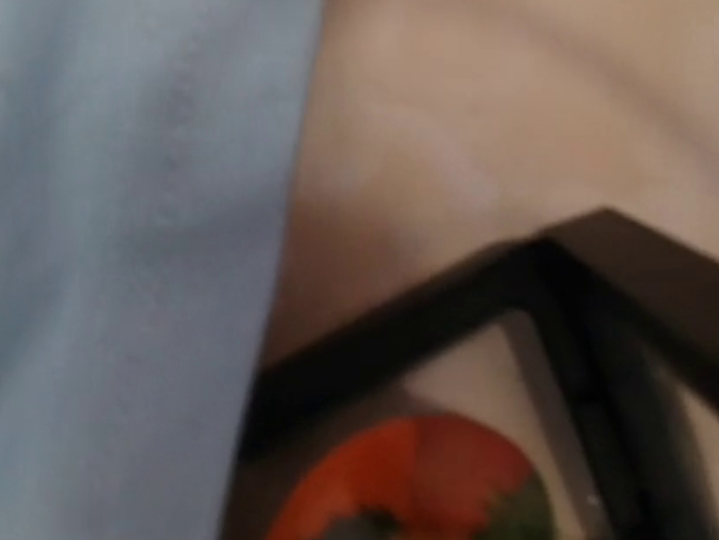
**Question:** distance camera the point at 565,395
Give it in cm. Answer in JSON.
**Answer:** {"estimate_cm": 11.9}

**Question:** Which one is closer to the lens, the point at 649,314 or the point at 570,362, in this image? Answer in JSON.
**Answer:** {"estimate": "point at 649,314"}

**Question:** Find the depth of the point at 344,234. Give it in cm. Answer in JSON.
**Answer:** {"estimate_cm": 11.3}

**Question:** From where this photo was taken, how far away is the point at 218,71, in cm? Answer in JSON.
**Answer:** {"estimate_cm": 10.4}

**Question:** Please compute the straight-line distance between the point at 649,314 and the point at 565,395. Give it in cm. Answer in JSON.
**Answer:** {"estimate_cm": 3.6}

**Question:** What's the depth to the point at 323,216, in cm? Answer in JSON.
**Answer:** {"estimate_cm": 11.2}

